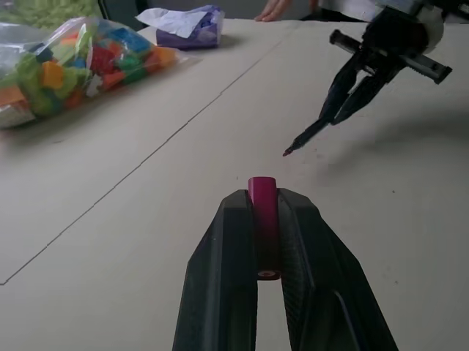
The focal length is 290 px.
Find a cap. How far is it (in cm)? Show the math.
Location: (261, 206)
Edge pixels: (260, 177), (272, 278)
Size in pixels = √((272 - 260)² + (278 - 177)²) = 102 px
Actual size ≈ 3.1 cm
Distance from the camera = focal length · actual size / size in pixels = 290 · 3.1 / 102 = 8.8 cm
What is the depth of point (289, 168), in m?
0.256
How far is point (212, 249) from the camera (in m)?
0.068
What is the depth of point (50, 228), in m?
0.231
